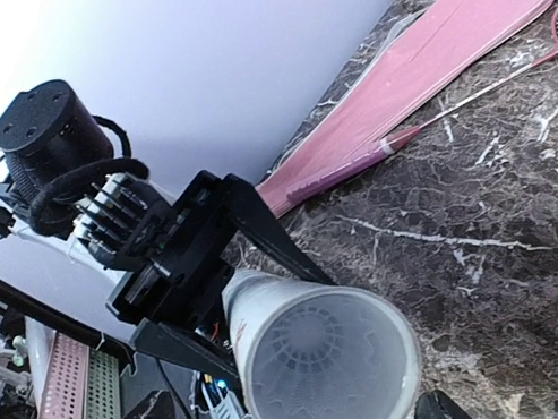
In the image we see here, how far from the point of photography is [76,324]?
696 mm

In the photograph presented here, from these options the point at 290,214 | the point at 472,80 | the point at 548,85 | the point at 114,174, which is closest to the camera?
the point at 114,174

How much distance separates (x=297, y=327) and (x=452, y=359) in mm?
168

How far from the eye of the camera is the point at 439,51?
1.643 ft

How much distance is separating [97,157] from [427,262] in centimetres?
29.6

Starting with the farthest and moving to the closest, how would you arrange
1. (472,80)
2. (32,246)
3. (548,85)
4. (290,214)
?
(32,246), (290,214), (472,80), (548,85)

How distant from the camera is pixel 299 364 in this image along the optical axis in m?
0.182

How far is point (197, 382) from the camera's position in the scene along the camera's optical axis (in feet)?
1.712

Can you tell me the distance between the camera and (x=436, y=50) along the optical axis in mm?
509

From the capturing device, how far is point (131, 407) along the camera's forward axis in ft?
2.096

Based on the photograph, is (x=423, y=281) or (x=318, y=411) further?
(x=423, y=281)

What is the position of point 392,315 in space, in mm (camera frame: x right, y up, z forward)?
(40, -38, 131)

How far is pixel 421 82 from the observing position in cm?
49.3

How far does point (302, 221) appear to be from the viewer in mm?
549

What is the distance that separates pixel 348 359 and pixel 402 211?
0.895 ft

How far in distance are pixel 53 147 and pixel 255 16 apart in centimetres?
61.5

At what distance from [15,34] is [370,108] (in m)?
0.620

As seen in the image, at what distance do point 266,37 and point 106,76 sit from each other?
1.027ft

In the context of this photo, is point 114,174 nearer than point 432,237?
Yes

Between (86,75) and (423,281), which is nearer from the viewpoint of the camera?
(423,281)

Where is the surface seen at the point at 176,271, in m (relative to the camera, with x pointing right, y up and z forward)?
(-0.056, -0.033, 0.203)

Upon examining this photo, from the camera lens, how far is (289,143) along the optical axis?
719 mm

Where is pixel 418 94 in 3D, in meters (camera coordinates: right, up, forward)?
(0.186, 0.155, 0.483)
